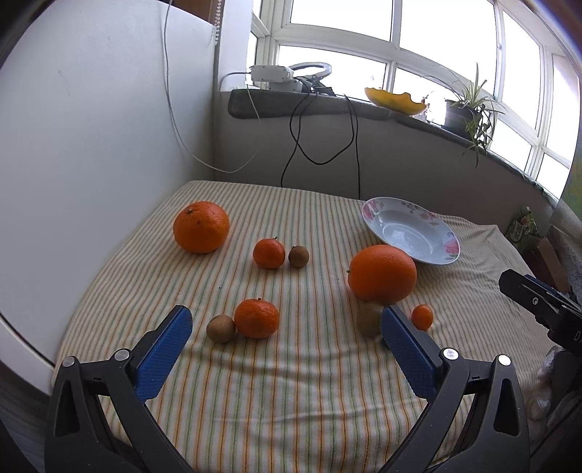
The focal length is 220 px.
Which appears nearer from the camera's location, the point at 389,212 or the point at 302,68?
the point at 389,212

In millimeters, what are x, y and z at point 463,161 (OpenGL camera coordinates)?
(554, 253, -505)

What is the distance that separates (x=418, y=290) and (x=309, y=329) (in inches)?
6.26

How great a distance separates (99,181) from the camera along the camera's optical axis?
20.6cm

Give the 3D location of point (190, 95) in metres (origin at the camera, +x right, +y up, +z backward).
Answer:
(-0.209, 0.319, -0.377)

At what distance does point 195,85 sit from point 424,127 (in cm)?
59.7

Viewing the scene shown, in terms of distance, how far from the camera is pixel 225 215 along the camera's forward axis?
0.282m

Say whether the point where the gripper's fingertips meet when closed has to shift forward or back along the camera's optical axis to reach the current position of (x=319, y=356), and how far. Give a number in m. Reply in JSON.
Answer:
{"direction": "forward", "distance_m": 0.046}

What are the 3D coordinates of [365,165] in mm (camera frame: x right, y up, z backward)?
(217, 213, -568)

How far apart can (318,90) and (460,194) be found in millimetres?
564

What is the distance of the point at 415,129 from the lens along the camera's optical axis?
48.3cm

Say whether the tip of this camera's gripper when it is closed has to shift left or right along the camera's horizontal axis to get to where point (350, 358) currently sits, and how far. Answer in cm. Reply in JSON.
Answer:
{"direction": "right", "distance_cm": 5.7}

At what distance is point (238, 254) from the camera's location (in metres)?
0.280

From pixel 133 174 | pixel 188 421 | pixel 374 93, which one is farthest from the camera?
pixel 374 93

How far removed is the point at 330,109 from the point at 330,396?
0.573 m

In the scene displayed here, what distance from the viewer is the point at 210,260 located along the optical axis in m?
0.266

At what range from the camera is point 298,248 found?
0.882 feet

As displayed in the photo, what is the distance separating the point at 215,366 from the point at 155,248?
0.618 feet

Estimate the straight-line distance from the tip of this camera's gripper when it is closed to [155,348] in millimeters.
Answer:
80

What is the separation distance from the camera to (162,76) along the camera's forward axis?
0.263m

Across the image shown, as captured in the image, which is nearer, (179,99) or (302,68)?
(179,99)

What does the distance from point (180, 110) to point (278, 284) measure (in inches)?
15.50

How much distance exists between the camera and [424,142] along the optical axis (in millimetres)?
499

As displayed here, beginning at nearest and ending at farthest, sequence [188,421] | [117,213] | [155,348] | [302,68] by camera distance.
[155,348], [188,421], [117,213], [302,68]

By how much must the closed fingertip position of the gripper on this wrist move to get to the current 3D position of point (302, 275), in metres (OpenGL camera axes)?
(0.019, -0.004, -0.132)

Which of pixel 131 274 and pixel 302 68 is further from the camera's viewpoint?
pixel 302 68

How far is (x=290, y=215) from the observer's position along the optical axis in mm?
360
